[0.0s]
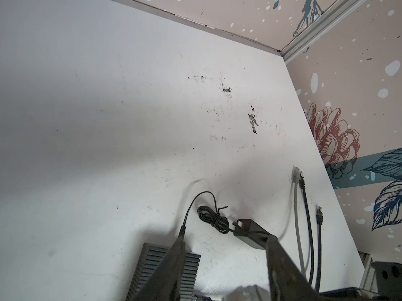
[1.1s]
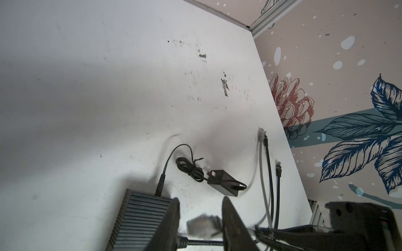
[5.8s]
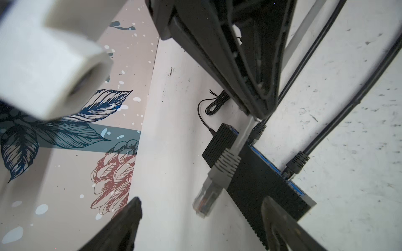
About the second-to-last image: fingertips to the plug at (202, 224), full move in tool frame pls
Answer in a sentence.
For the tool tip to get to the plug at (202, 224), move it 6 millimeters to the right, 163 millimeters down and 80 millimeters forward.
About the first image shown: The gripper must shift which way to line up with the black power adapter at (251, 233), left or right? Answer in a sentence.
Measured against the claw, the black power adapter at (251, 233) lies right.
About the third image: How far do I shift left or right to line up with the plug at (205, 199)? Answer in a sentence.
The arm's lateral step to align the jaws with the plug at (205, 199) is 4 millimeters to the right.
